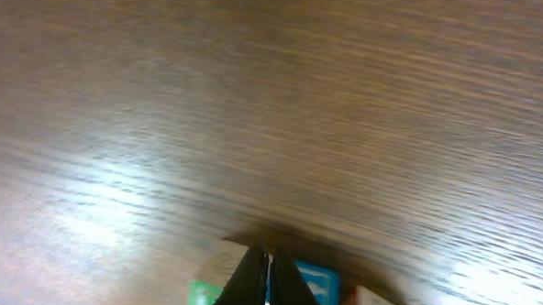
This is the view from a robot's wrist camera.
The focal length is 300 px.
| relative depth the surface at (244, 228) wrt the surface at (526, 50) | 1.9 inches |
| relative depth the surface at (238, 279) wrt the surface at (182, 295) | -4.0 inches |
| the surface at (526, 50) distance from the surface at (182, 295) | 7.5 inches |
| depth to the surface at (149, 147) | 5.7 inches |
